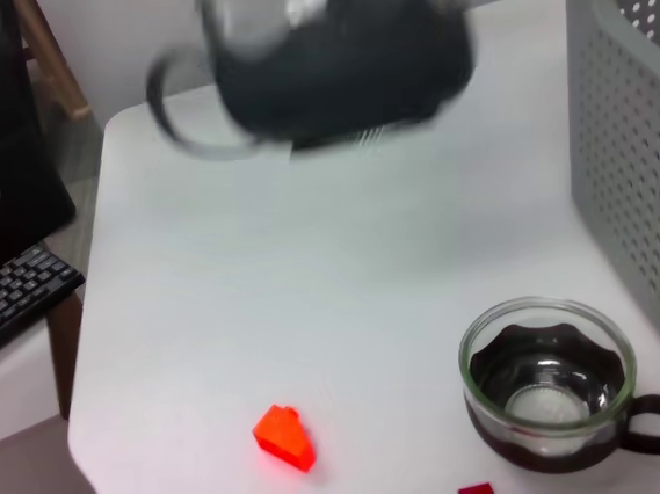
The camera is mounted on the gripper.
Q: Let's figure out how wide the red block @ column 281, row 435 is. (Unit: centimetres) Round it. Tell me briefly.
A: The estimated width of the red block @ column 281, row 435 is 2 cm.
Q: What is the longest measurement of the red block @ column 281, row 435? (Unit: centimetres) Round it. Tell me briefly.
A: From one end to the other, the red block @ column 281, row 435 is roughly 3 cm.
Q: What distance is the red block @ column 281, row 435 from the camera at? (Unit: centimetres) Round it. Tell me briefly.
A: The red block @ column 281, row 435 has a depth from the camera of 35 cm.
